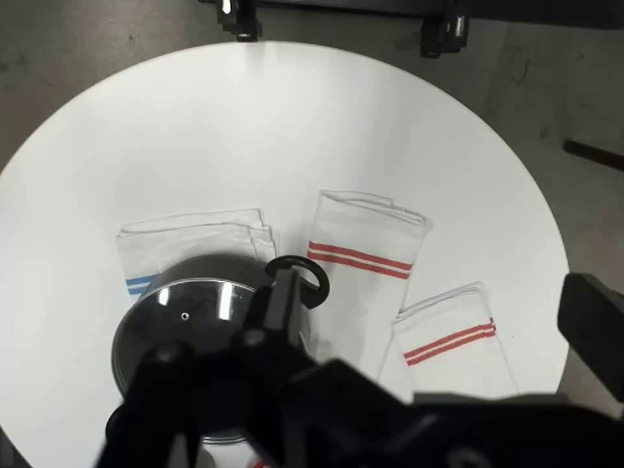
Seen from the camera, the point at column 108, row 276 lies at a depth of 702 mm.
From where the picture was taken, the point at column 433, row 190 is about 643 mm away.
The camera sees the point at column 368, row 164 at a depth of 635 mm.
